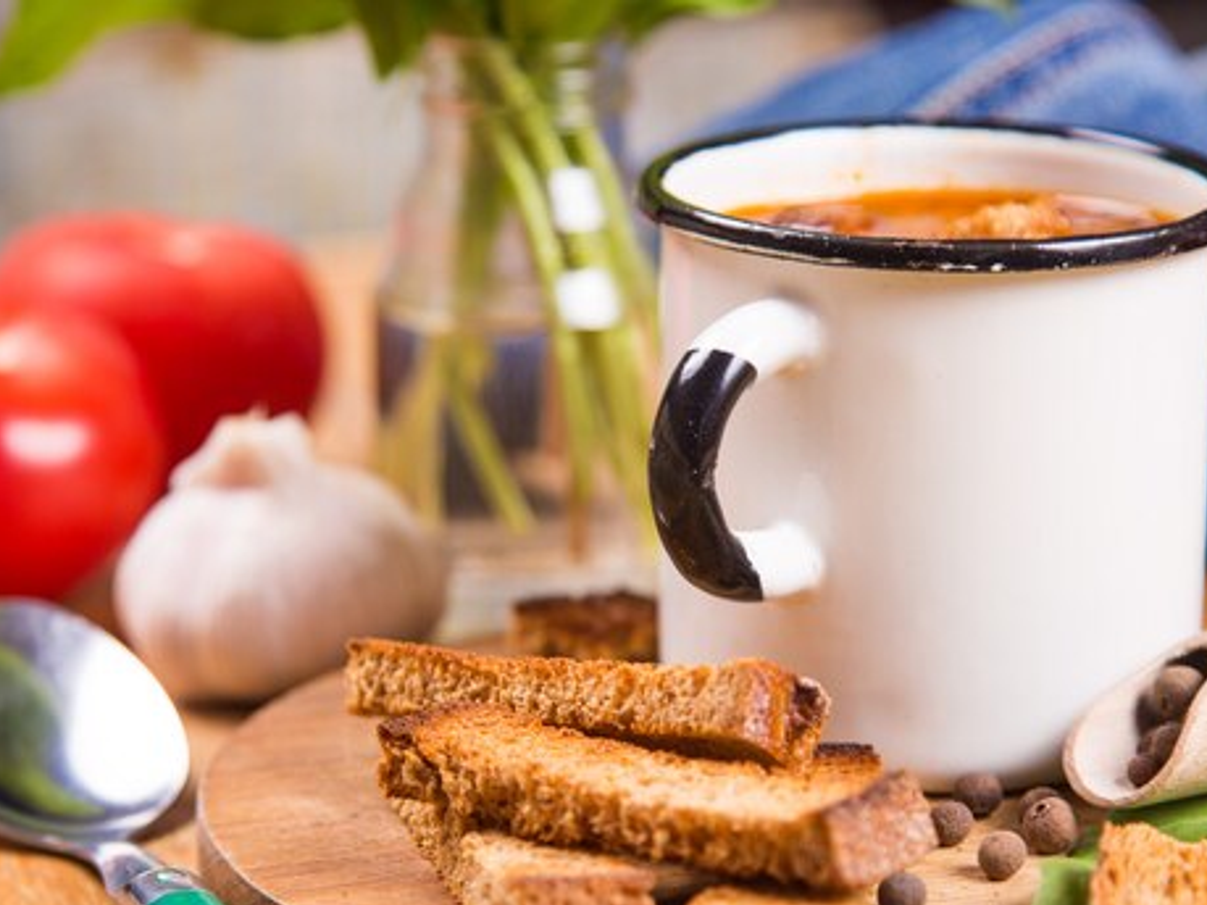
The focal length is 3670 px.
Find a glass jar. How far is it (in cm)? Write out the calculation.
Location: (519, 327)
Opposite edges: (498, 622), (503, 43)
Size in the image = sqrt((503 - 498)^2 + (622 - 43)^2) = 579 px
Physical size ≈ 10.6 cm
Depth = focal length * physical size / size in the image = 3670 * 10.6 / 579 = 67.2 cm
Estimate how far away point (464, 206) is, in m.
0.666
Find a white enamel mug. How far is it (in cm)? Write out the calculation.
Location: (934, 432)
Opposite edges: (908, 122), (966, 769)
Size in the image = sqrt((966 - 908)^2 + (769 - 122)^2) = 650 px
Physical size ≈ 9.6 cm
Depth = focal length * physical size / size in the image = 3670 * 9.6 / 650 = 54.2 cm
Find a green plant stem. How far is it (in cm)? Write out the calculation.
Location: (577, 253)
Opposite edges: (503, 48), (640, 511)
Size in the image = sqrt((640 - 503)^2 + (511 - 48)^2) = 483 px
Physical size ≈ 8.7 cm
Depth = focal length * physical size / size in the image = 3670 * 8.7 / 483 = 66.1 cm
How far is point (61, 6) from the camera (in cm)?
63.9
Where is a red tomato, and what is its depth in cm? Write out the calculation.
Location: (180, 311)
Opposite edges: (19, 235), (319, 374)
Size in the image = sqrt((319 - 19)^2 + (374 - 235)^2) = 331 px
Physical size ≈ 6.7 cm
Depth = focal length * physical size / size in the image = 3670 * 6.7 / 331 = 74.3 cm
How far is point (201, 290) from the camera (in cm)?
73.8
